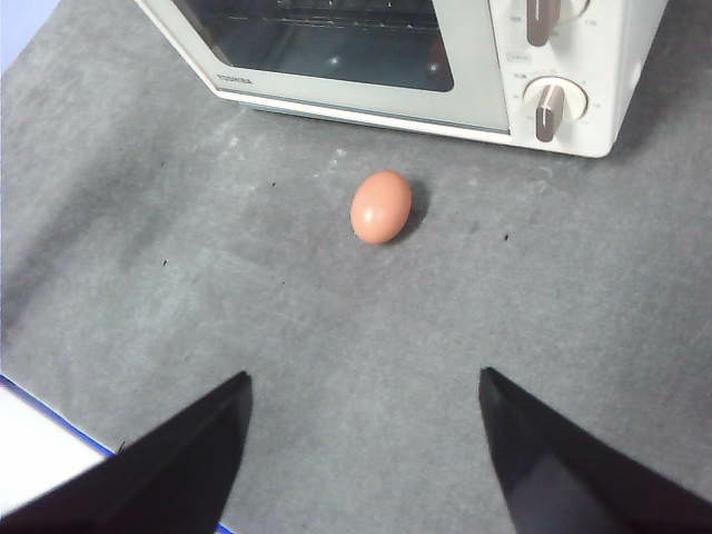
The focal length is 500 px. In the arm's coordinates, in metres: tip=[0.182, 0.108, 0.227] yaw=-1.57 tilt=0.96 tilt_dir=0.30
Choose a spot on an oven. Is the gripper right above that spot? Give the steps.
Oven: pixel (445, 57)
Spot straight below the gripper: (501, 486)
Error right in the picture ≈ 0.012 m (measured in the arm's xy plane; from this camera angle, the point appears left of the landing spot)
Error up in the picture ≈ 0.230 m
Picture right, in the arm's axes = (cos(yaw), sin(yaw)) = (cos(-1.57), sin(-1.57)) = (0.001, -1.000)
Picture up, in the arm's axes = (-sin(yaw), cos(yaw)) = (1.000, 0.001)
Move = error right × picture right + error up × picture up = 0.012 × (0.001, -1.000) + 0.230 × (1.000, 0.001) = (0.230, -0.012) m
Goal = tip + move = (0.182, 0.108) + (0.230, -0.012) = (0.412, 0.096) m
Length of the move = √(0.230² + (-0.012)²) = 0.230 m
Lined up (within 0.02 m)? 0.230 ≥ 0.02, so no
